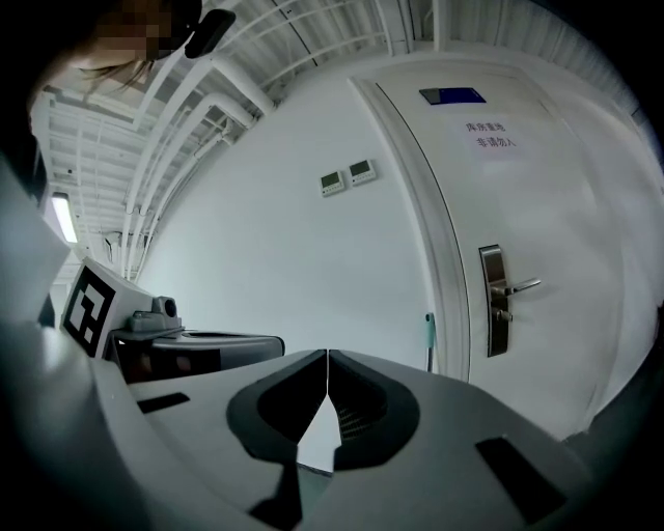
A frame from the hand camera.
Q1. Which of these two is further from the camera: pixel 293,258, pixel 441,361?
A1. It's pixel 293,258.

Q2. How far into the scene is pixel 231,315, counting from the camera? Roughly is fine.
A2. Approximately 71 cm.

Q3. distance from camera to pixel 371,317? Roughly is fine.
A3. It's about 47 cm away.

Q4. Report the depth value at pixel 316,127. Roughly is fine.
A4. Estimated at 56 cm.

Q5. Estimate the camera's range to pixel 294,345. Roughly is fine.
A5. Somewhere near 57 cm.

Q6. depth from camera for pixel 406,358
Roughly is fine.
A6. Roughly 43 cm from the viewpoint.

